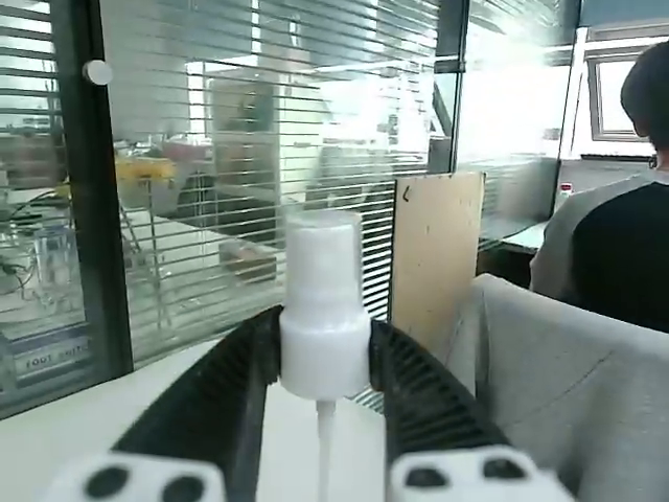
depth margin the point at <422, 298> over the point at <13, 181>:
57.0 centimetres
farthest of the point at <567, 137> and the point at <492, 297>:
the point at <567, 137>
the point at <82, 304> depth:
62.9 centimetres
the point at <281, 80> observed depth:
79.4 centimetres
distance the point at <211, 280> to the point at <567, 137>:
168.8 centimetres
